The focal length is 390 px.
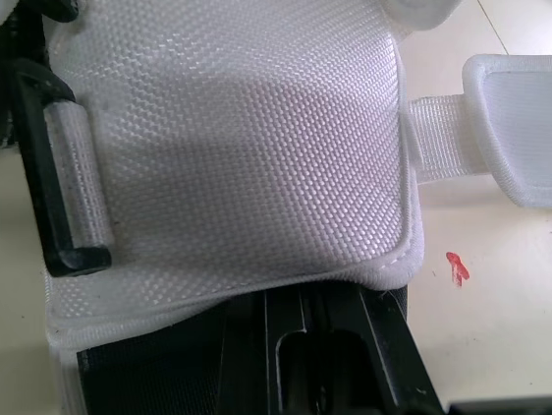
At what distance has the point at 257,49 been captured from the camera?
0.073 metres

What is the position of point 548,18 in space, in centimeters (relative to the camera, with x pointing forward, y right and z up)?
(21.2, 15.0, 10.4)

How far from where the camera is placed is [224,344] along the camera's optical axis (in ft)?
0.198

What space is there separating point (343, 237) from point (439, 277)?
0.097 meters

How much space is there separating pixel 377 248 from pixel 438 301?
0.292 feet

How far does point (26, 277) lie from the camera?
102 millimetres

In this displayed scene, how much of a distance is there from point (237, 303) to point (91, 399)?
4.2 cm

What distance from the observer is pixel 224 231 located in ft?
0.217

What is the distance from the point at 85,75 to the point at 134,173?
0.068 ft

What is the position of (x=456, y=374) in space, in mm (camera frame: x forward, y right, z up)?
(134, 63, -58)

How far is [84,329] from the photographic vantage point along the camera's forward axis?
71 mm

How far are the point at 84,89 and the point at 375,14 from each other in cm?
7.0

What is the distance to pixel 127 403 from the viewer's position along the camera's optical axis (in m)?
0.078

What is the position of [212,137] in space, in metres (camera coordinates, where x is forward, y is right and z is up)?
(0.068, -0.011, 0.012)

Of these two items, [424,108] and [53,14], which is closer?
[53,14]

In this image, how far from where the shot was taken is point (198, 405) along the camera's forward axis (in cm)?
7.6

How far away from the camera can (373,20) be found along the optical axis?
0.309ft

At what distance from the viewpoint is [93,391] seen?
80 millimetres

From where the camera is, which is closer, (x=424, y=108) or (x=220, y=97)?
(x=220, y=97)
